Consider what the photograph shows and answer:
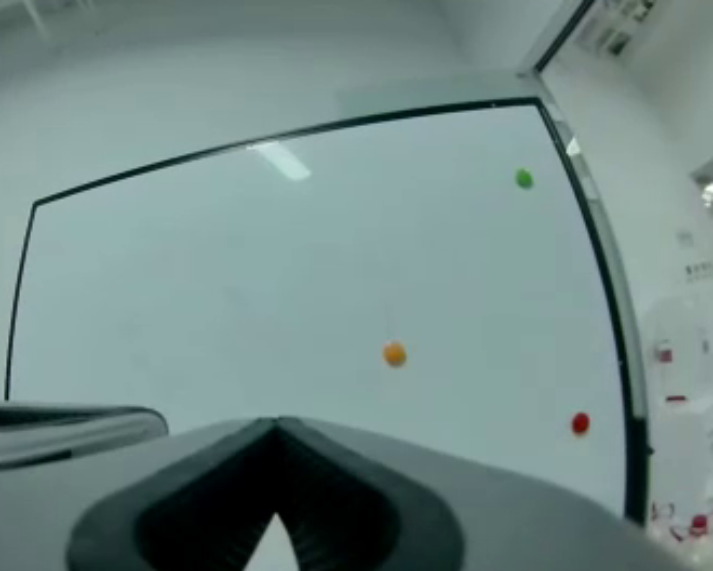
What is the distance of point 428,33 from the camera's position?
1647 mm

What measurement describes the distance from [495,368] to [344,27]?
189.2 cm

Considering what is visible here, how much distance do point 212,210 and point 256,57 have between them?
4.239 ft

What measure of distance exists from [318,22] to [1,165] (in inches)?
72.81

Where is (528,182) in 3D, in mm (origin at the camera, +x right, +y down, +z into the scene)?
(300, -167, 533)

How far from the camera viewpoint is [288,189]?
54.1 cm

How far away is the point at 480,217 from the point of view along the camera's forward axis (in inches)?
20.54

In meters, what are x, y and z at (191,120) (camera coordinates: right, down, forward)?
(-0.692, -0.715, 1.168)

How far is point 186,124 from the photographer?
3.803ft

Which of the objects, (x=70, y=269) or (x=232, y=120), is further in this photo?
(x=232, y=120)

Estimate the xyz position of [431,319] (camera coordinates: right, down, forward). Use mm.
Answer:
(109, 49, 488)

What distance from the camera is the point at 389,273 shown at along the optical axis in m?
0.504

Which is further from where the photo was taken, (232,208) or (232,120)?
(232,120)

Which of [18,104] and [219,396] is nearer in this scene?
[219,396]

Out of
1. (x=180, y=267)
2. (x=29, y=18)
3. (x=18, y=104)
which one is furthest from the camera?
(x=29, y=18)

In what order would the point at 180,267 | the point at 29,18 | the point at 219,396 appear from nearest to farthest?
the point at 219,396 → the point at 180,267 → the point at 29,18

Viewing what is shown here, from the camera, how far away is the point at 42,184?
938 mm

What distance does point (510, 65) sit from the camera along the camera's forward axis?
1.378 m

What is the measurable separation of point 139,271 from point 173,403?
0.824ft

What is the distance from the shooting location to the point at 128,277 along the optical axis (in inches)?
20.21

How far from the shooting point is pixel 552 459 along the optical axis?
439 millimetres

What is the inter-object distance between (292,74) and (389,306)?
4.526 feet

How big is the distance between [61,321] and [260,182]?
506mm
